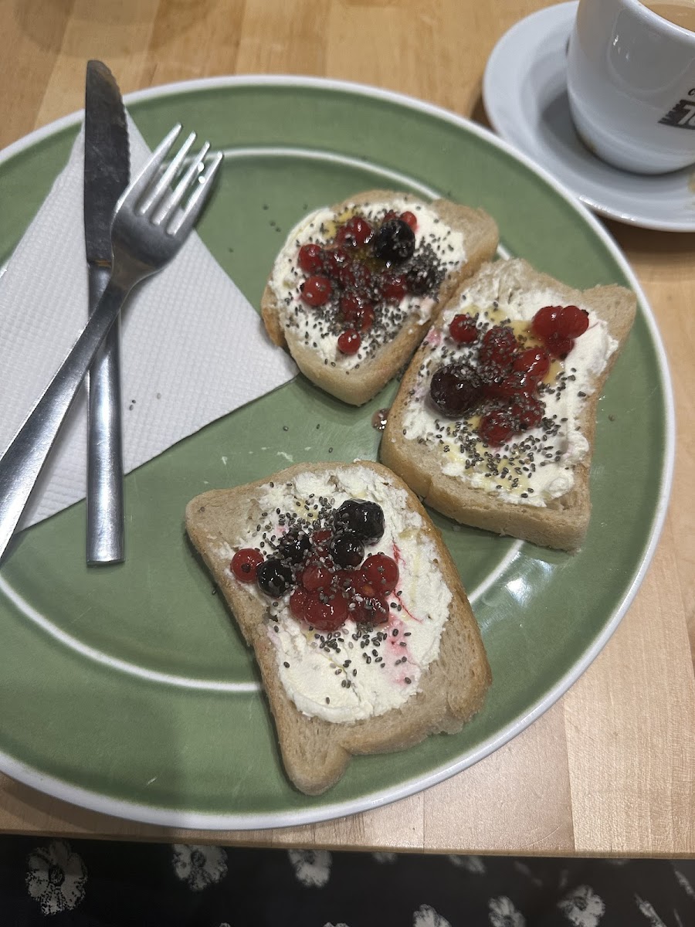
the table knife at [99, 265] range from camera = 31.6 cm
further back: the fork tine at [150, 168] or the cream cheese spread at [355, 647] = The fork tine
true distance the table knife at [99, 265] to the cream cheese spread at [355, 647] = 18.8 cm
closest between the surface at [300, 446] and the slice of toast at [355, 645] = The slice of toast at [355, 645]
lens-to-knife handle at [103, 442] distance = 28.7 cm
point-to-point distance the knife handle at [103, 442]–the slice of toast at [355, 645] = 12.1 cm
